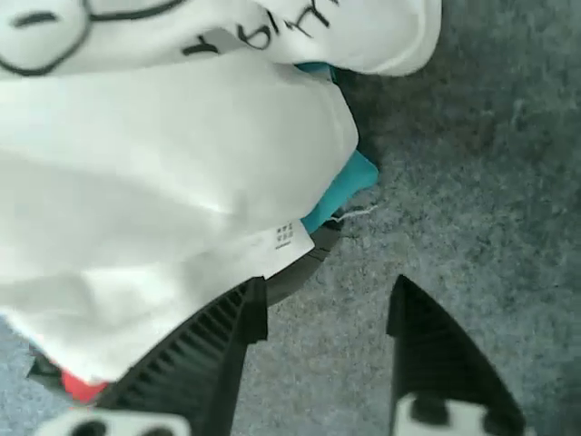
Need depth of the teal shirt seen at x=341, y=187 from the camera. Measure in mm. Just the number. 197
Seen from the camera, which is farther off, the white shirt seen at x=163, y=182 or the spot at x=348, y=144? spot at x=348, y=144
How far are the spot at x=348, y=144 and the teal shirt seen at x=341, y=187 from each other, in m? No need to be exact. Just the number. 0.03
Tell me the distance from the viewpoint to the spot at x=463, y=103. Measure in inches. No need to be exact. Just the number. 8
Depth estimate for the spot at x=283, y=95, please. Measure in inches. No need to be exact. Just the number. 6
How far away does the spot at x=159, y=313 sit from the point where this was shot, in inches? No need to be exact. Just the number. 5
